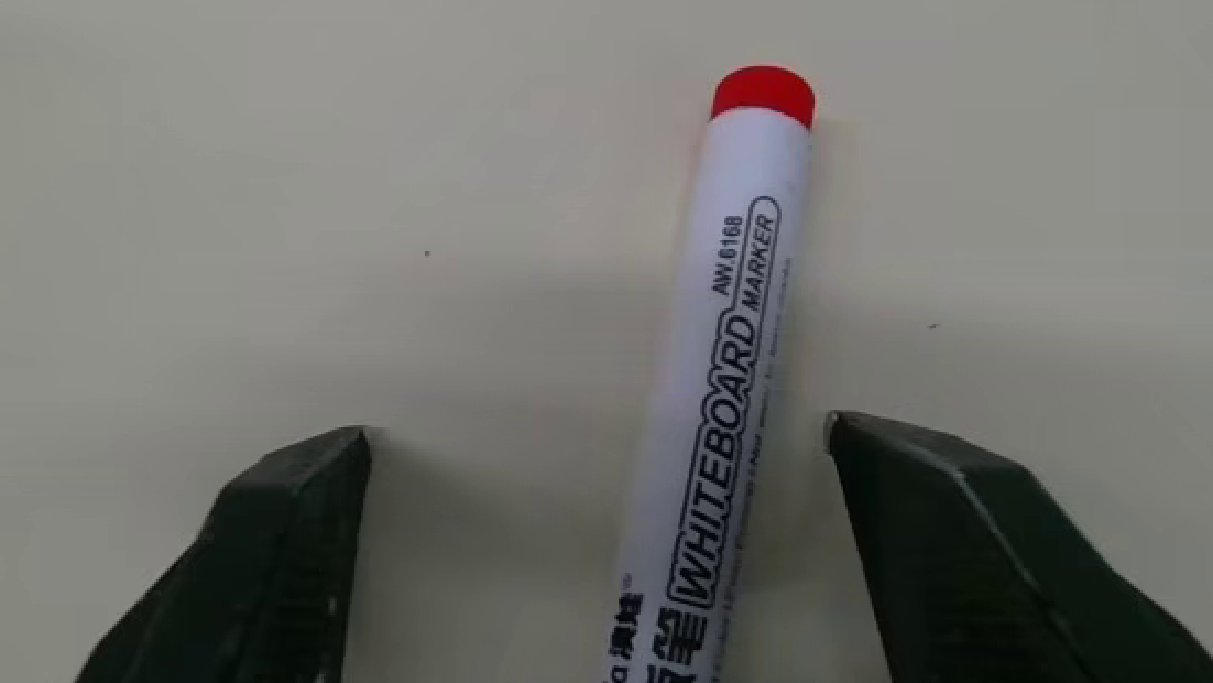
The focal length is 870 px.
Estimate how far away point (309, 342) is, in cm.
11.3
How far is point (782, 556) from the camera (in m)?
0.106
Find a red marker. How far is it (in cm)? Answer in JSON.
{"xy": [698, 556], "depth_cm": 9.6}
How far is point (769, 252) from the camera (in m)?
0.106
